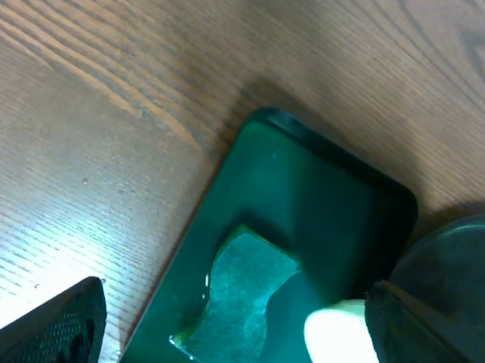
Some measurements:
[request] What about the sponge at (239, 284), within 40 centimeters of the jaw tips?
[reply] yes
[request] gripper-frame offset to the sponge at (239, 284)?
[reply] right: 0.3 centimeters; down: 13.5 centimeters; forward: 14.5 centimeters
